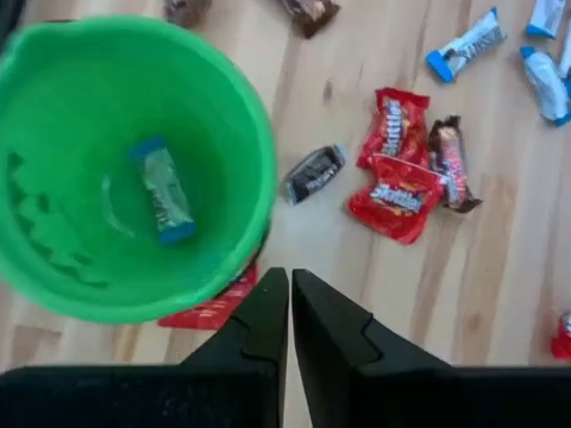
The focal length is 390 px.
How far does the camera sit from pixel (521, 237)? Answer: Depth: 406 mm.
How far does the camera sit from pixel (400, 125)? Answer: Looks like 365 mm.
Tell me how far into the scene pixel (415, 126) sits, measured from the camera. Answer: Estimated at 373 mm.
